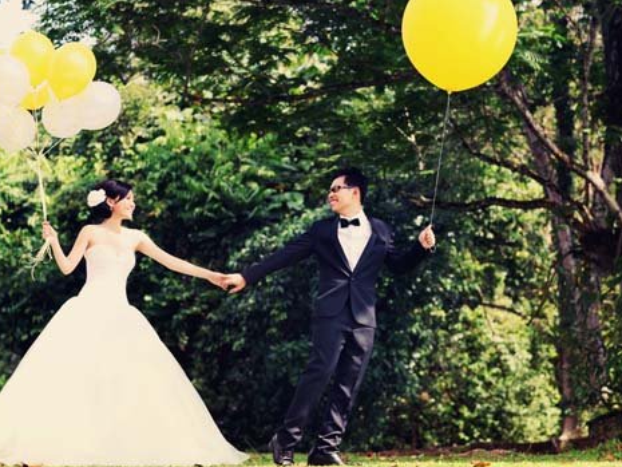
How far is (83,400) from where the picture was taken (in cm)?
840

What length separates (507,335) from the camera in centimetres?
1729

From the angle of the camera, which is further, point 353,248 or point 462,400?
point 462,400

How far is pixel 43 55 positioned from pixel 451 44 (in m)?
2.92

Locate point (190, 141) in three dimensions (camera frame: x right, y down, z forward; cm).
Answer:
(-164, -126, 1631)

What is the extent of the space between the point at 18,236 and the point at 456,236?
20.0ft

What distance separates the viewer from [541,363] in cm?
1753

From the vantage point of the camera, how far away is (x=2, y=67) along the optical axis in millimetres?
8211

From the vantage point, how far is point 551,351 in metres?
16.9

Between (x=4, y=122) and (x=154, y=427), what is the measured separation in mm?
2473

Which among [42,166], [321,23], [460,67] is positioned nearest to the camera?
[460,67]

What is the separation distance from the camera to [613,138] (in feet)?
36.8

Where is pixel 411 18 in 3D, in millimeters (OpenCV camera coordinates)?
(660, -1417, 7852)

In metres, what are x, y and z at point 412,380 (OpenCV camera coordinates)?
(1.30, 1.88, 15.25)

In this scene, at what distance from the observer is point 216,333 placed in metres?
15.6

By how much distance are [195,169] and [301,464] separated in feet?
27.1

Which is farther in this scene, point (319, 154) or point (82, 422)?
point (319, 154)

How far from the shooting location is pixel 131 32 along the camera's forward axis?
10.9 metres

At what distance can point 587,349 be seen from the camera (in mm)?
12298

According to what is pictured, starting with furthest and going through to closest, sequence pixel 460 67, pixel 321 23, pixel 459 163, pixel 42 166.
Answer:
pixel 42 166
pixel 459 163
pixel 321 23
pixel 460 67

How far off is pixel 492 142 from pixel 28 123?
538cm

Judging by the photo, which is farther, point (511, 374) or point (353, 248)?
point (511, 374)

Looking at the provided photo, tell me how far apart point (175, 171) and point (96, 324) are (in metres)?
7.57
